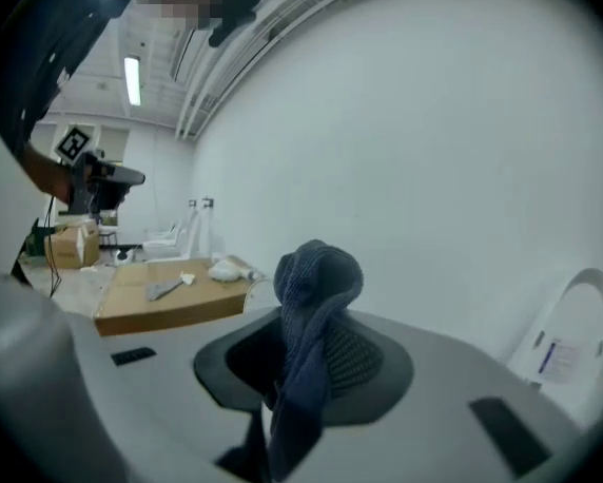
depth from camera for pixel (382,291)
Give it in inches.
The depth is 17.2 in.

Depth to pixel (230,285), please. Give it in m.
0.735 m or so.

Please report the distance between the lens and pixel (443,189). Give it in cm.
It's roughly 31.0 cm from the lens.

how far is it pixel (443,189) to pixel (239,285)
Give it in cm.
It's about 86.6 cm.

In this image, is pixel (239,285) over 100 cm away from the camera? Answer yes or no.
No

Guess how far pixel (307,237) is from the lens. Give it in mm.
Looks like 638 mm.

